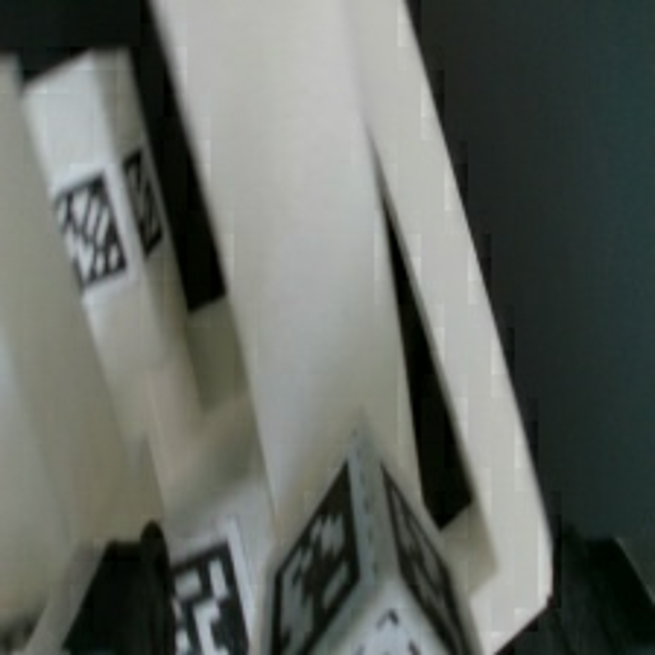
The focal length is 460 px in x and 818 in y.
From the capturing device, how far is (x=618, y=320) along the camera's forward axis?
8.14 inches

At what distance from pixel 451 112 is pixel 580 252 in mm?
68

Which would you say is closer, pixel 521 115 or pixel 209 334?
pixel 209 334

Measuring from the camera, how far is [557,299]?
203 millimetres

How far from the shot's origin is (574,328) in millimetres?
206

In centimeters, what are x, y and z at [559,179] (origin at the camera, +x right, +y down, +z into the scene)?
(9.5, -3.4, 19.4)

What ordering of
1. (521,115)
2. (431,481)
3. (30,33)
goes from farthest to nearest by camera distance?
(431,481) → (521,115) → (30,33)

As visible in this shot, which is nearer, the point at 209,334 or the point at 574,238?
the point at 209,334

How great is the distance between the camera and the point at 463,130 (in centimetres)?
18.6

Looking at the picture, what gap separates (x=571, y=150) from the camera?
0.192 meters

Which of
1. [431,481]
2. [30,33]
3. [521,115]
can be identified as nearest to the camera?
[30,33]

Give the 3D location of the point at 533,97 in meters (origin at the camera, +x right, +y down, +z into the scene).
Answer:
(0.081, -0.051, 0.187)

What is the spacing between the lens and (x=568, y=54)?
0.186 m

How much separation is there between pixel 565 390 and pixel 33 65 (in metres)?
0.229

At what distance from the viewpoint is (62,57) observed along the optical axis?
0.546ft

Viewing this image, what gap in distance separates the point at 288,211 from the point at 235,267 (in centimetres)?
1.6

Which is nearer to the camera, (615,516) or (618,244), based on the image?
(618,244)

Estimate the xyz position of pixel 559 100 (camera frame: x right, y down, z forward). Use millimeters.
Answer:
(92, -51, 188)

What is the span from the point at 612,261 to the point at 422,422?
0.091 metres

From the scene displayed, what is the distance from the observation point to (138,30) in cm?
16.8

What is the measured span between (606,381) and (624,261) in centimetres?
3.2

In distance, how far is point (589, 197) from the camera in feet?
0.644
